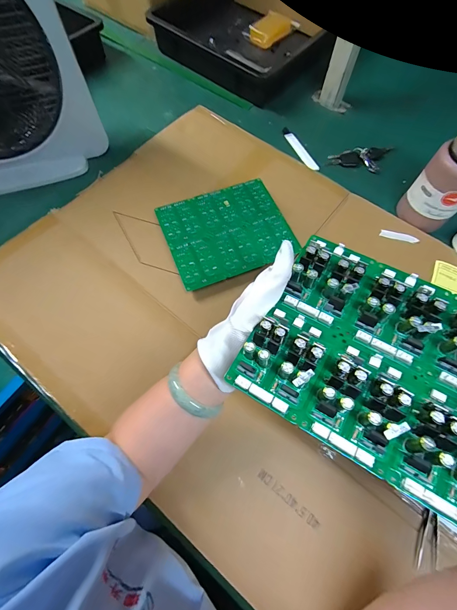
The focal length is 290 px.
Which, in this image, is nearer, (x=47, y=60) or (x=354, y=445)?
(x=354, y=445)

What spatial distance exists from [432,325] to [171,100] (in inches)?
29.02

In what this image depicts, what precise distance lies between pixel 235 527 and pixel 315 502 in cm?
10.5

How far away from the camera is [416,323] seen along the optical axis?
24.2 cm

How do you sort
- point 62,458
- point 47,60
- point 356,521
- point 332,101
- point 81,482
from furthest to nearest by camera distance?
1. point 332,101
2. point 47,60
3. point 356,521
4. point 62,458
5. point 81,482

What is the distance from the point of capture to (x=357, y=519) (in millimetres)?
371

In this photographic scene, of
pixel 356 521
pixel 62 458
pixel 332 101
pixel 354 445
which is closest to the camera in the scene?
pixel 354 445

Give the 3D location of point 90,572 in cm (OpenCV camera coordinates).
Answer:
(-9.2, 17.7, 19.6)

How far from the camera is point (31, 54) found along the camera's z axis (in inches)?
17.12

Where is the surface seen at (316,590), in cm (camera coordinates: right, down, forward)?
(10.0, 32.8, 34.1)

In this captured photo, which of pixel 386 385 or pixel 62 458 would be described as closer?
pixel 386 385

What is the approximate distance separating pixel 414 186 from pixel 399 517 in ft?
1.659

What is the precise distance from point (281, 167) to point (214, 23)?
52.7 centimetres

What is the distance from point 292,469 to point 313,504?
45mm

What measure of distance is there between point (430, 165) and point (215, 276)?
39.0cm

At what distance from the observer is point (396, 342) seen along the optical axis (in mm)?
256

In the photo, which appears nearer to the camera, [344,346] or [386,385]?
[386,385]

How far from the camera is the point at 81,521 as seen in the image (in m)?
0.223

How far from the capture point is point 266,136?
0.642m

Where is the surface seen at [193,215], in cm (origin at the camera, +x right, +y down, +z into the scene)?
(-6.2, -15.8, 51.9)

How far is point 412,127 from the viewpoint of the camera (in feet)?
2.204

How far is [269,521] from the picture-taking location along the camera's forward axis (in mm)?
367

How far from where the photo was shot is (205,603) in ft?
0.941
